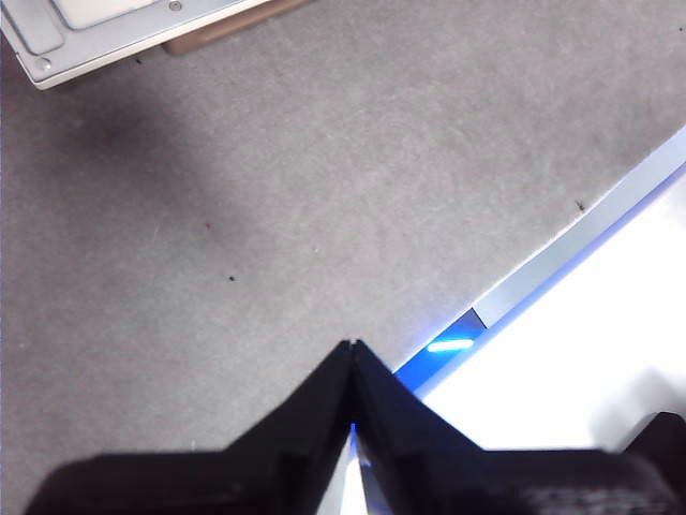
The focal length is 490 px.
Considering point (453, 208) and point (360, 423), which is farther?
point (453, 208)

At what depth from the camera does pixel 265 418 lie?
0.295 feet

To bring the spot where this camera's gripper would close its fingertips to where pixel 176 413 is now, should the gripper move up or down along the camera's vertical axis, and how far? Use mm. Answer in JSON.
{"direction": "down", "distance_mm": 62}

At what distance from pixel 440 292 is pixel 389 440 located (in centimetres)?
26.6

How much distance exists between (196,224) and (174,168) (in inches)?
1.49

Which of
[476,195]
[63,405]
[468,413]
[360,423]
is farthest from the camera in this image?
[476,195]

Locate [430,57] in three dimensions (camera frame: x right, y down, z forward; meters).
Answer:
(0.059, -0.150, 0.365)

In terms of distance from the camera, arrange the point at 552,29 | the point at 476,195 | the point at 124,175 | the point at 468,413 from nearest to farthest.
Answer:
the point at 124,175, the point at 468,413, the point at 476,195, the point at 552,29

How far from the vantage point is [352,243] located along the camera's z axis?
329 mm

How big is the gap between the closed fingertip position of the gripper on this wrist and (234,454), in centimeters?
6.8

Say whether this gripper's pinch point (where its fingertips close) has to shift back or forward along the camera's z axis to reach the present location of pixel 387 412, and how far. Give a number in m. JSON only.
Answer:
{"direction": "back", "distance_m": 0.033}

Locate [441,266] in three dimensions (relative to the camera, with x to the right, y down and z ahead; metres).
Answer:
(0.064, 0.006, 0.344)

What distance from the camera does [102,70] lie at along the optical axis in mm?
304

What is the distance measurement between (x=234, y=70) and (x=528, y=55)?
0.23m

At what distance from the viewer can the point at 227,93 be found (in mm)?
321

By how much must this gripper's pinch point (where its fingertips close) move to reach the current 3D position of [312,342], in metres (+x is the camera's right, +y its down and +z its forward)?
(-0.026, 0.025, 0.191)

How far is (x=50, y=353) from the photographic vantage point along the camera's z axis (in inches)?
10.85

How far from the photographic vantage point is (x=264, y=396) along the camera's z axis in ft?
0.99

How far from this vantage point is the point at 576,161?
387 millimetres

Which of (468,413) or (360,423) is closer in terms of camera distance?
(360,423)

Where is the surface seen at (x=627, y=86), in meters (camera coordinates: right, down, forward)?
(0.232, -0.144, 0.410)

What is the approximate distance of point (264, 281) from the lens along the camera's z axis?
1.022ft

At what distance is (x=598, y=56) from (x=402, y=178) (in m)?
0.21

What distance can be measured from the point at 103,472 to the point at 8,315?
0.27 m

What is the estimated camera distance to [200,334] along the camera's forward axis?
0.30 metres

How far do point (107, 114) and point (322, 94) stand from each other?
13.7 centimetres

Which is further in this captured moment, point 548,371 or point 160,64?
point 548,371
